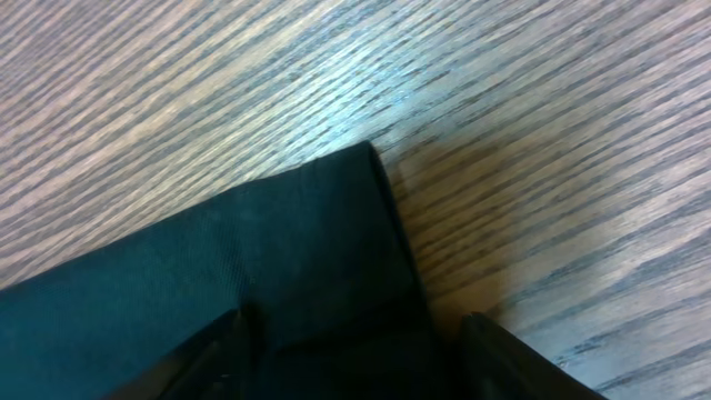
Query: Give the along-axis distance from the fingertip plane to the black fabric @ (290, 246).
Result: 1.3 cm
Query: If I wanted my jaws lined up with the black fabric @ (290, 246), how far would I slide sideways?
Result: left by 1.7 cm
